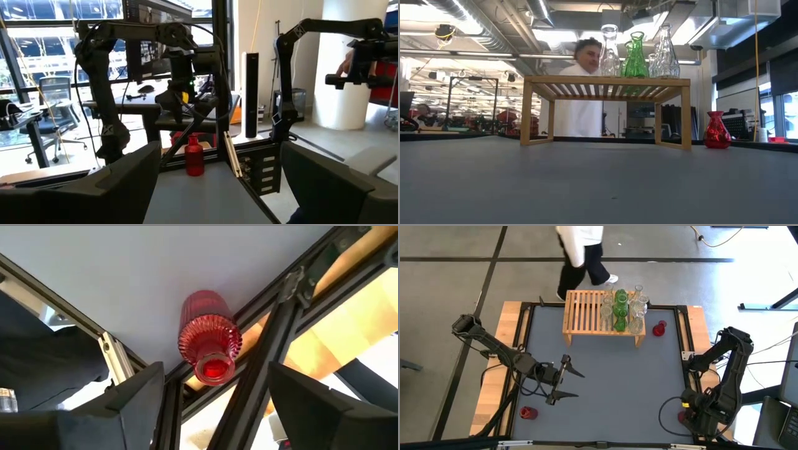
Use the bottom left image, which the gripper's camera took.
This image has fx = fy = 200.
The left/right gap between the gripper fingers and the ribbed red vase at [208, 341] measures 0.002 m to the left.
Looking through the camera, the ribbed red vase at [208, 341] is about 0.169 m away.
